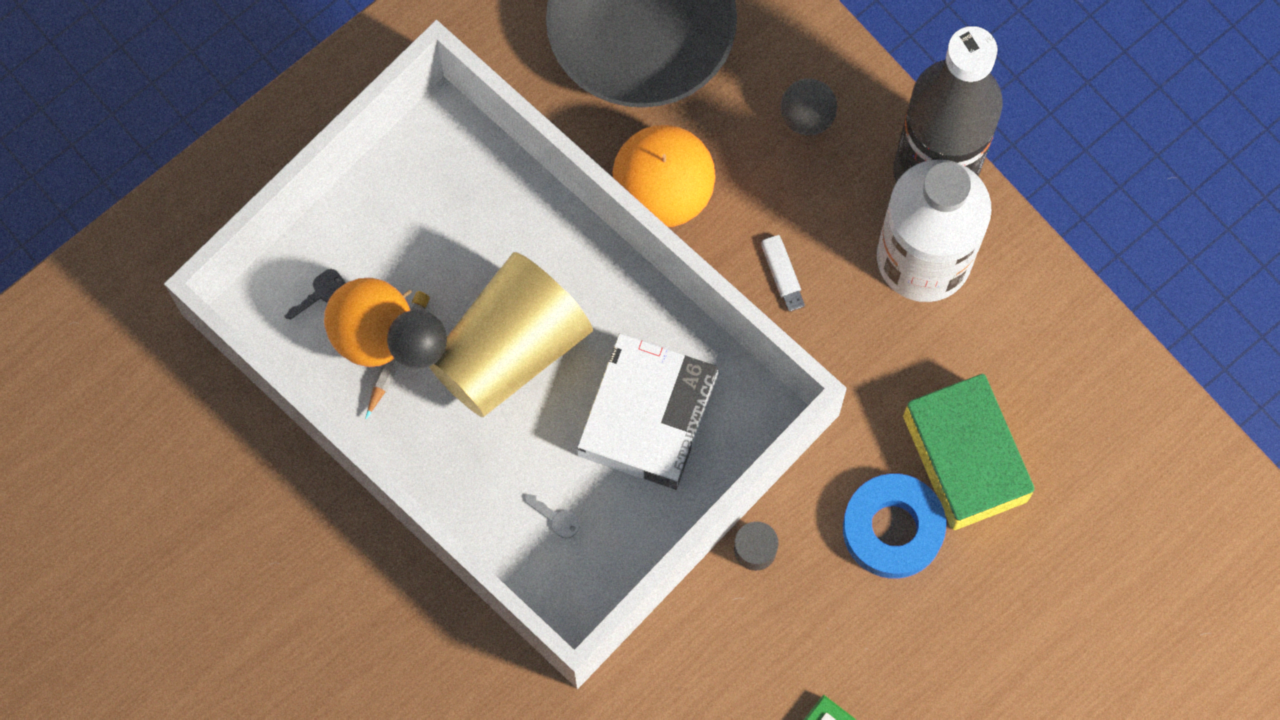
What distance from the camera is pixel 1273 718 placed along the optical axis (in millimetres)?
1889

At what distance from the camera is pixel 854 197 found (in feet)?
6.51

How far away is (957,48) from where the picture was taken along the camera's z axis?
176.7 cm

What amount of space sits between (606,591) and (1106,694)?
34.2cm

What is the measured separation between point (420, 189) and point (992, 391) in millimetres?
423

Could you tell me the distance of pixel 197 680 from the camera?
6.223 feet

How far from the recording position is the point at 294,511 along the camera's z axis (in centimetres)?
192.7

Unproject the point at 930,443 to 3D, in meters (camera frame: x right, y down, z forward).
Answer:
(0.195, 0.056, 1.901)

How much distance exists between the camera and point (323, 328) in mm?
1957

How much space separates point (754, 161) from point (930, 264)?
0.576 feet

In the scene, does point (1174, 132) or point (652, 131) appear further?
point (1174, 132)

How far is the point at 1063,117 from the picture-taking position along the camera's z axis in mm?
2777

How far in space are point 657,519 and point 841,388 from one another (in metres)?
0.16

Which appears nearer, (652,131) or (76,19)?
(652,131)

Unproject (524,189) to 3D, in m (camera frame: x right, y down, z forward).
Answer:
(-0.081, -0.120, 1.984)

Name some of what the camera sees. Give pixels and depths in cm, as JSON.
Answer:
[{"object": "ball", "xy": [417, 339], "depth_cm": 186.4}, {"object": "key", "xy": [321, 291], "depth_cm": 196.0}]

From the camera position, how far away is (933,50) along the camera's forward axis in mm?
2795
